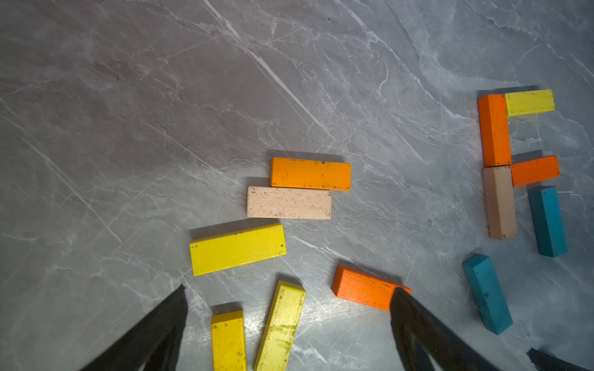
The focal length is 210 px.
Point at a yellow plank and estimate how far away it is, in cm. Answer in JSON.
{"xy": [225, 323], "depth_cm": 19.4}
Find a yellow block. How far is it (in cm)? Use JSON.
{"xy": [230, 250], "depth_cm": 19.7}
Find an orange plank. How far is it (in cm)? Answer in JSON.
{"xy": [359, 287], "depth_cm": 22.3}
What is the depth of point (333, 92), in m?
0.242
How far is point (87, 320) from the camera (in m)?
0.184
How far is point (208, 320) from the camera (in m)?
0.204
